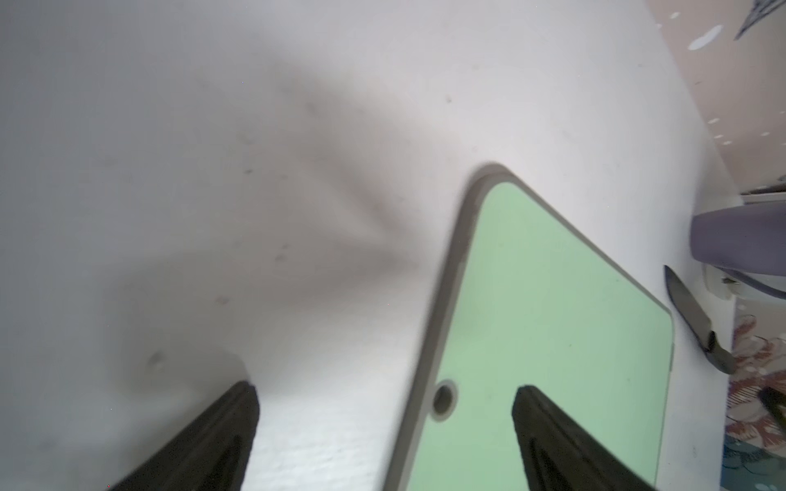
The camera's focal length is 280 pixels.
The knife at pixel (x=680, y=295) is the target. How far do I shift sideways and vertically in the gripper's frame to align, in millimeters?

Aligning the claw with the knife at pixel (x=680, y=295) in the gripper's own frame takes 336 mm to the right and 108 mm down.

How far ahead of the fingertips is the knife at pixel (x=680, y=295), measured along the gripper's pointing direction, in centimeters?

To be level with the knife at pixel (x=680, y=295), the gripper must still advance 19.4 cm.

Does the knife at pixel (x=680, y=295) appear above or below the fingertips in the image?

The knife at pixel (x=680, y=295) appears above the fingertips in the image.

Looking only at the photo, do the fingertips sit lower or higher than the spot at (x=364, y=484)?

In the photo, the fingertips appear higher than the spot at (x=364, y=484).

